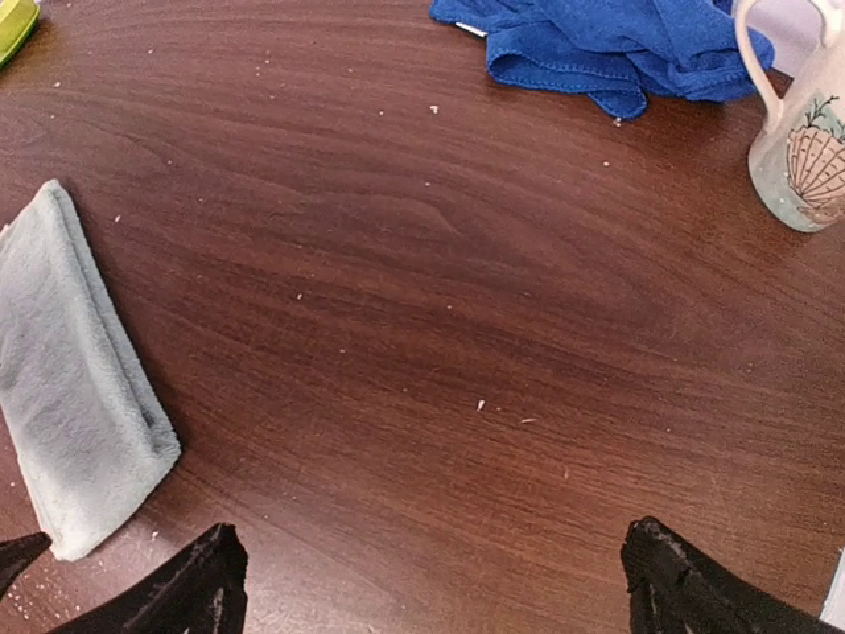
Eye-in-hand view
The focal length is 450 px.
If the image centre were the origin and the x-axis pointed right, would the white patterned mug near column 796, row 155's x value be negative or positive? Positive
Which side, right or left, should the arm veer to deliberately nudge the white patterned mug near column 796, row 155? Right
